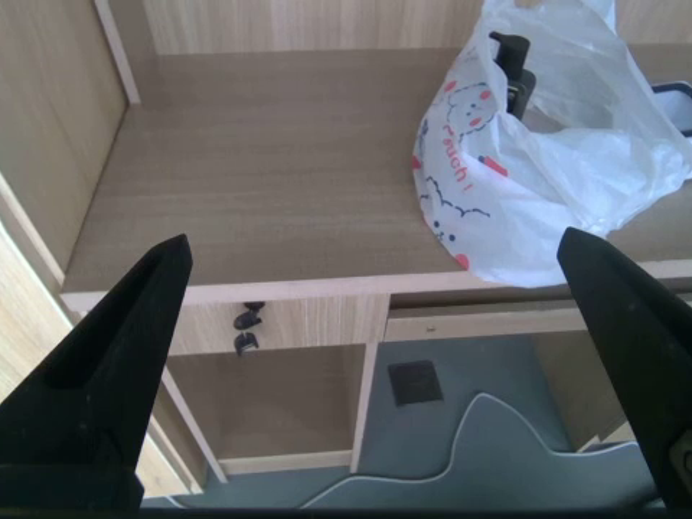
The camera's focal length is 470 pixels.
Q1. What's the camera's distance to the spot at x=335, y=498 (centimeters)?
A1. 98.7 centimeters.

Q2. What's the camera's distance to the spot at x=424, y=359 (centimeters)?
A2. 119.0 centimeters.

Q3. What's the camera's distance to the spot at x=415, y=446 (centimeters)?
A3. 105.8 centimeters.

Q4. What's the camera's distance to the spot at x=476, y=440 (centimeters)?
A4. 107.2 centimeters.

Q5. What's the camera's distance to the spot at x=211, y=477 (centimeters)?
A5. 98.8 centimeters.

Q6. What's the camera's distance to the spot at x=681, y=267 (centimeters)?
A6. 50.7 centimeters.

